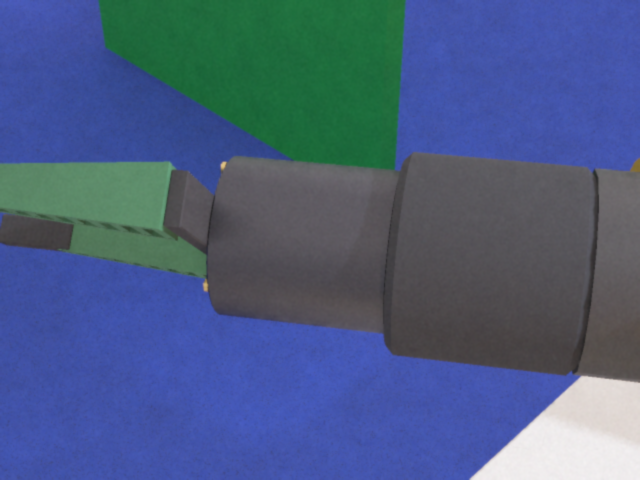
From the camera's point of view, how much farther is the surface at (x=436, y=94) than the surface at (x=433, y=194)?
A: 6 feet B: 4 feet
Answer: A
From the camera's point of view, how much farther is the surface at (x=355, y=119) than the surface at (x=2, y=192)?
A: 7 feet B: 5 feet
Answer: B
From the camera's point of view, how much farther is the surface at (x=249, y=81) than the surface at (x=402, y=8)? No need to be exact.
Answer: 1 foot
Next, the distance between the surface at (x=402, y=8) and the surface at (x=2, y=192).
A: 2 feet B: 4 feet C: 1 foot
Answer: B
